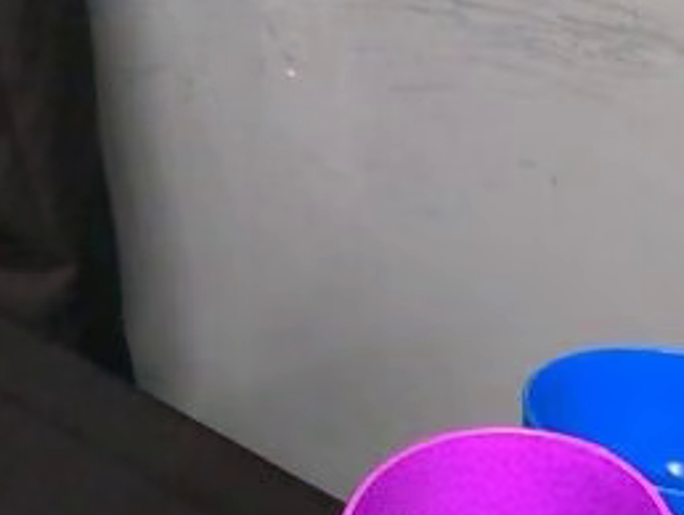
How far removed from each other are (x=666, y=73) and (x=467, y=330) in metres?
0.26

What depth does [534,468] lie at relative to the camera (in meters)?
0.16

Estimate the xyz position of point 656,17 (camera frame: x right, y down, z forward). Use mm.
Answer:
(174, -133, 562)

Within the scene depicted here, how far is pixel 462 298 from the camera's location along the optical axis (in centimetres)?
75.5

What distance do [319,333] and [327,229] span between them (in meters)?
0.10

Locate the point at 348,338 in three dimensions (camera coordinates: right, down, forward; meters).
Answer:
(0.007, 0.067, 0.872)

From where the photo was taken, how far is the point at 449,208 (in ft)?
2.40

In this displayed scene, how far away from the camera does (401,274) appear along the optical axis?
795 mm

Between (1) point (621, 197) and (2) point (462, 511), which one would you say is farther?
(1) point (621, 197)

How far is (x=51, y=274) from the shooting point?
79.6 centimetres

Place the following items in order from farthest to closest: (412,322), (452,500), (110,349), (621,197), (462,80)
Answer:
(110,349)
(412,322)
(462,80)
(621,197)
(452,500)

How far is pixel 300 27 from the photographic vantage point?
778 mm

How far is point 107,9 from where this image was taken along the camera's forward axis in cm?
95.1

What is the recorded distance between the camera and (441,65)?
68.9cm

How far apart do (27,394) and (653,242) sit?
36.3 centimetres

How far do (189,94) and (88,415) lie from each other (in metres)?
0.44

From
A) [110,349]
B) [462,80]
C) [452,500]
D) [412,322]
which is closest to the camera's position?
[452,500]

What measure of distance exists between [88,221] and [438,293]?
26.8 centimetres

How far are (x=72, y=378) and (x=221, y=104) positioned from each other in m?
0.37

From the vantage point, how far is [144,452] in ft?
1.65

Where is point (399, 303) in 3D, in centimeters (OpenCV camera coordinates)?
(4.5, 3.6, 81.0)

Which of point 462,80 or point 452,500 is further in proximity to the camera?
point 462,80
